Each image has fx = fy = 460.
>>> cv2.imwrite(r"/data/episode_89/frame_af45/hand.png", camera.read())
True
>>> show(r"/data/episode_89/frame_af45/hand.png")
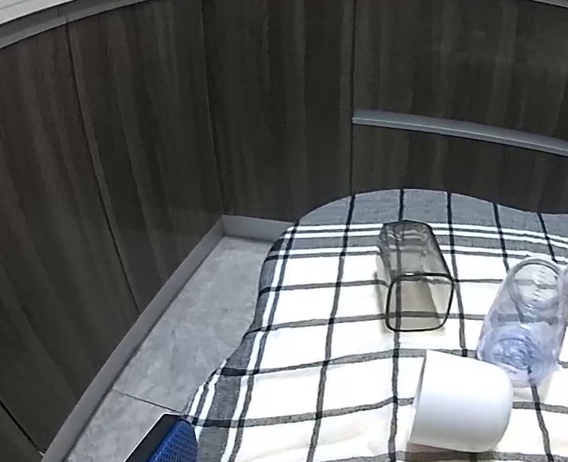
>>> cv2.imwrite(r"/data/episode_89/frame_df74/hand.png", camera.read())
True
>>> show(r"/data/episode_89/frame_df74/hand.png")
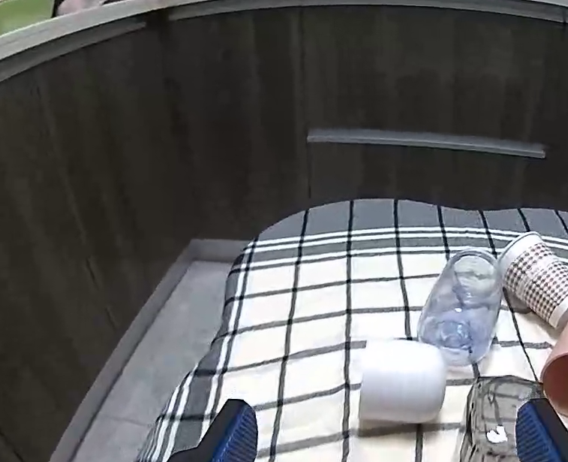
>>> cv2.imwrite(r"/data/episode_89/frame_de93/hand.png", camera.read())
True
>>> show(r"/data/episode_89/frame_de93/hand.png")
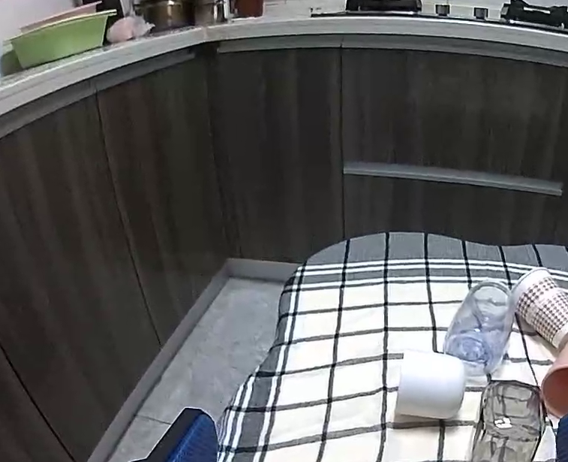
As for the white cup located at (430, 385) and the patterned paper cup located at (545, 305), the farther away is the patterned paper cup.
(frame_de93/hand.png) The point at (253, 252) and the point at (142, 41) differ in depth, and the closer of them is the point at (142, 41).
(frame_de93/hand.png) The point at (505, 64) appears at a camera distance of 96.1 centimeters.
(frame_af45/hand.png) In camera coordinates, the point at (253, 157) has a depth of 123.8 centimeters.
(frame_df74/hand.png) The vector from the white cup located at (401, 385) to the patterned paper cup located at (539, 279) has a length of 20.3 centimeters.
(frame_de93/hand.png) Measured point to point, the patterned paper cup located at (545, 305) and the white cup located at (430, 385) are 20.6 centimeters apart.
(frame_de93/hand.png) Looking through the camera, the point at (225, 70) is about 122.0 centimeters away.
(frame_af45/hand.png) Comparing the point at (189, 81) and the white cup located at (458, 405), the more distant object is the point at (189, 81).
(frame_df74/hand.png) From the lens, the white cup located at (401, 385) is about 31.5 centimeters away.
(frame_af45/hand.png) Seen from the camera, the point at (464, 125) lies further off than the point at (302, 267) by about 48.9 centimeters.
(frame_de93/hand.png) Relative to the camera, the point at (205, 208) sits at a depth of 134.7 centimeters.
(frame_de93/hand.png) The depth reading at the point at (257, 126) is 126.9 centimeters.
